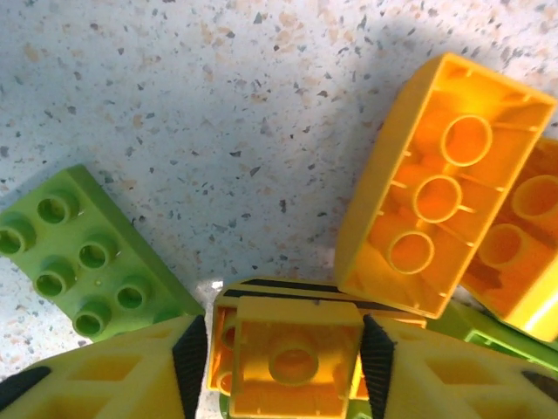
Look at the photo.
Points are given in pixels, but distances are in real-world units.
Between the point at [55, 335] and the point at [243, 63], the distance is 111mm.
Straight-line distance, the point at [371, 393] to the point at [554, 96]: 102mm.
The point at [55, 335] sits 117mm from the camera.
Looking at the point at [221, 215] and the point at [513, 178], the camera sits closer to the point at [513, 178].
The estimated depth of the point at [554, 96] from the camera is 102mm.
Straight-line distance, the point at [513, 178] to the point at [221, 215]: 81mm.
The z-distance from the camera to the point at [371, 393] is 83mm.
